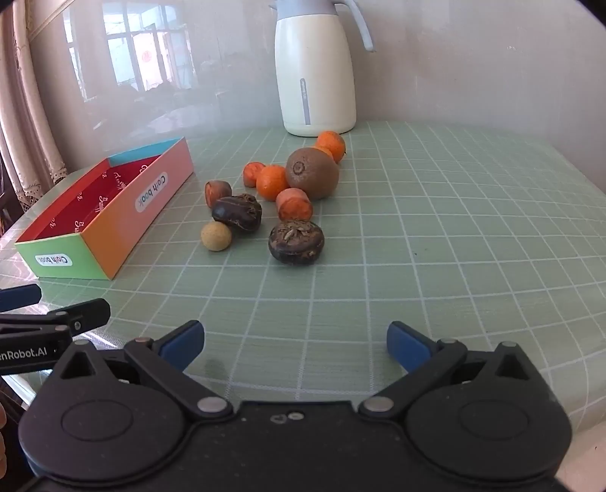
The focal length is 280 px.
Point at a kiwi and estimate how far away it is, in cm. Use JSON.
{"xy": [312, 171], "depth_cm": 24.0}
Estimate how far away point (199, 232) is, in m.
0.27
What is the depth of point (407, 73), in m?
0.43
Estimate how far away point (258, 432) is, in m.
0.05
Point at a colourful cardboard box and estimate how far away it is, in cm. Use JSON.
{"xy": [87, 233], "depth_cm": 19.4}
